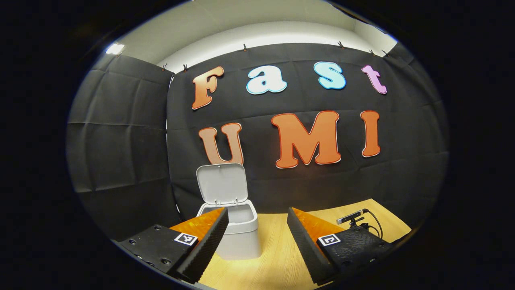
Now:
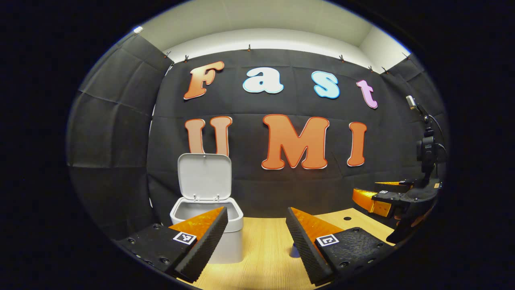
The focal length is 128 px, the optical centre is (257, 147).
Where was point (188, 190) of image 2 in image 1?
[209, 196]
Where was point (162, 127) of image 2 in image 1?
[178, 138]
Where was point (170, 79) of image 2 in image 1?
[175, 91]
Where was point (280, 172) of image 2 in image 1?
[295, 169]
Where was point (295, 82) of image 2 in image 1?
[298, 77]
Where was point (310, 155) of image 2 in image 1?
[322, 150]
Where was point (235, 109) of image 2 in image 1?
[243, 113]
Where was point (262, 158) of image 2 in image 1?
[276, 158]
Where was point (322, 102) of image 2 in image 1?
[329, 95]
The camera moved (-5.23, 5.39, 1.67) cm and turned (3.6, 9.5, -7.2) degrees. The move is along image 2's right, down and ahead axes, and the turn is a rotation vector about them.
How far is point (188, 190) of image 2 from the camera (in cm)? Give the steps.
In image 1: (209, 196)
Lens distortion: too large to triangulate
Depth ≈ 43.8 cm
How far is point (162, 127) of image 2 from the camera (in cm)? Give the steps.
In image 1: (178, 138)
Lens distortion: too large to triangulate
Depth ≈ 72.4 cm
